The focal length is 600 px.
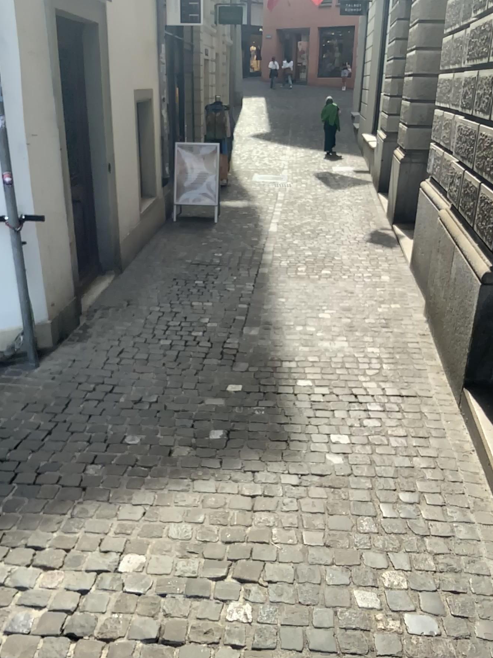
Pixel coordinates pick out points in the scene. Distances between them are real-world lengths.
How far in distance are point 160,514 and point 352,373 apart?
1882 mm

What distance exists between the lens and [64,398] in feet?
11.6

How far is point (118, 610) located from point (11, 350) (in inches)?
93.5

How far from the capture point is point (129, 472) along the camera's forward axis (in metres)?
2.83

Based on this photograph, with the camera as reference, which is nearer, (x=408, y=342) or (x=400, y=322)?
(x=408, y=342)

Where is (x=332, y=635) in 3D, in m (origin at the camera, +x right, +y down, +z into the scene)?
(0.28, 0.98, 1.95)

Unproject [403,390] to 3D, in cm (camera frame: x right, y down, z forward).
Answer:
(98, 38, 379)

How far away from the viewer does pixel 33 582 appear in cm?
211

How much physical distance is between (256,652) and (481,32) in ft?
12.0

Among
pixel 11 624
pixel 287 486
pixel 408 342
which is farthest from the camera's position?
pixel 408 342

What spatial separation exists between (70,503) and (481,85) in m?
3.36

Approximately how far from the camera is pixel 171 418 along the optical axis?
3373mm

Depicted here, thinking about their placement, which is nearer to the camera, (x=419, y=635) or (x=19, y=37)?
(x=419, y=635)

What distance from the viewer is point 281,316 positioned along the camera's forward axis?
4.99 metres

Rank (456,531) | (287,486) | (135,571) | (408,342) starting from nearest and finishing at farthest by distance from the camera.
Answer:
(135,571)
(456,531)
(287,486)
(408,342)

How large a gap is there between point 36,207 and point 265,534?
2.52 m

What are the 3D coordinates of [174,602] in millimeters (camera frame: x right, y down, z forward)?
(-244, 926, 2057)

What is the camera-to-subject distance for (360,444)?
314cm

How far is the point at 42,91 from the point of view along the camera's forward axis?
3.76 meters

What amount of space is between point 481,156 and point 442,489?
6.96 ft

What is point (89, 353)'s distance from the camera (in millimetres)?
4183

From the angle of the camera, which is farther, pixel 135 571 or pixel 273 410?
pixel 273 410

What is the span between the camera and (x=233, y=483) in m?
2.77
